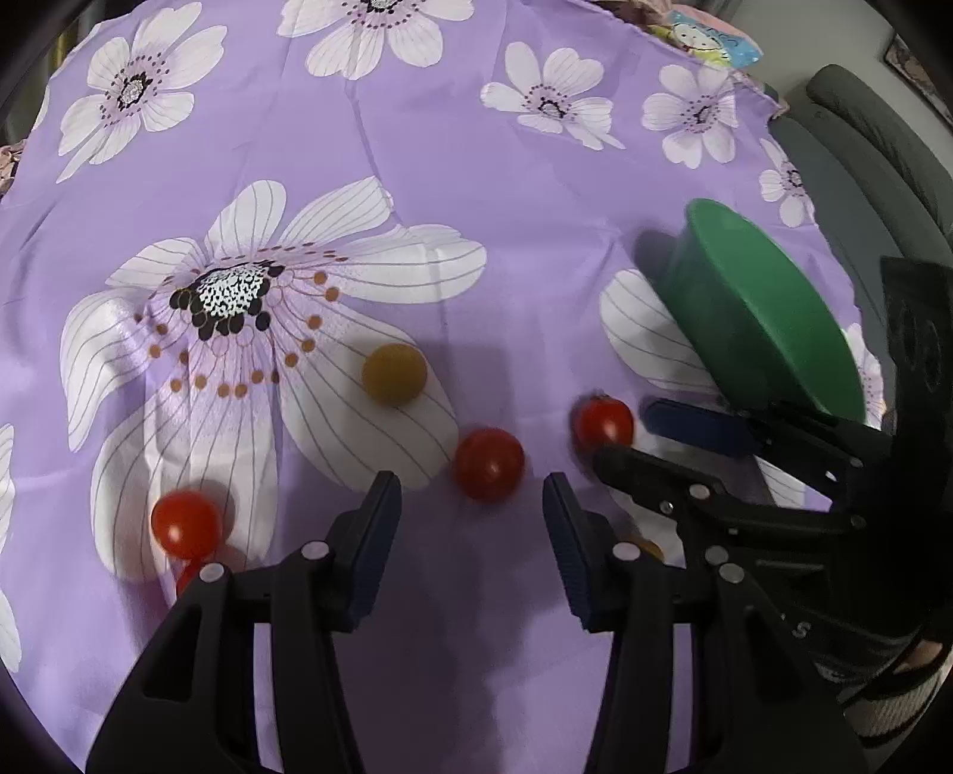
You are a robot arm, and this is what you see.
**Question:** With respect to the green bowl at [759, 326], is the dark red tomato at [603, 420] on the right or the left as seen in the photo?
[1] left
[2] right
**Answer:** 1

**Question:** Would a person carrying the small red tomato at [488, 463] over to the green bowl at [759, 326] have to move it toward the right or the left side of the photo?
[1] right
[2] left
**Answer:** 1

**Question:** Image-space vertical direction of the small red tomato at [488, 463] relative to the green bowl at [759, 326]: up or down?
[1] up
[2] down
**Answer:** 2

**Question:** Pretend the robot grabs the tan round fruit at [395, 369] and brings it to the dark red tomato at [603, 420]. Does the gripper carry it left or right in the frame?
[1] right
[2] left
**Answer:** 1

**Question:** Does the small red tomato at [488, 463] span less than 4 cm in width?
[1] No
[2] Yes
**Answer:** 2

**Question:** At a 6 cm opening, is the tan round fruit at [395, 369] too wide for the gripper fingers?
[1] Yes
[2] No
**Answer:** 2

